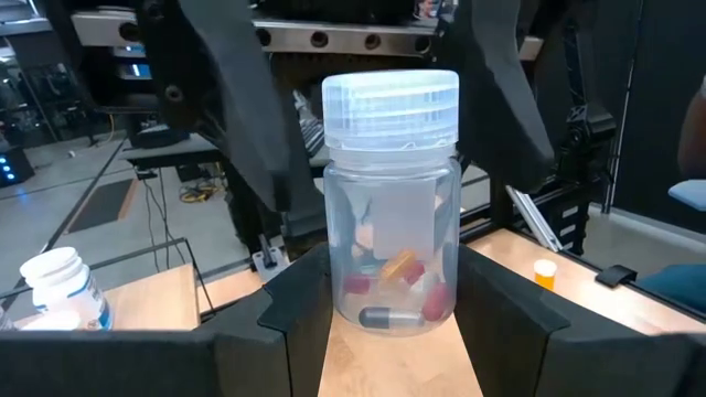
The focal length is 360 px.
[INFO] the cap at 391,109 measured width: 0.7 in
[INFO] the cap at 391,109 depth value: 2.9 in
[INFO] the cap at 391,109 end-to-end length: 1.2 in
